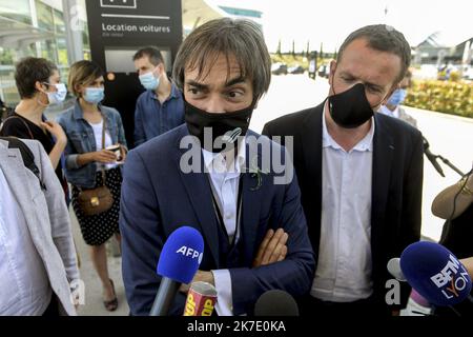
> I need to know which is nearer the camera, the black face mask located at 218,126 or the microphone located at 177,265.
The microphone is closer.
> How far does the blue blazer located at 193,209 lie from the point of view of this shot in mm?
Close to 1075 millimetres.
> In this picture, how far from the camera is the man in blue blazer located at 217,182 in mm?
1135 millimetres or so.
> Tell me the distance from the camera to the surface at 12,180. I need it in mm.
The depth is 1248 millimetres.
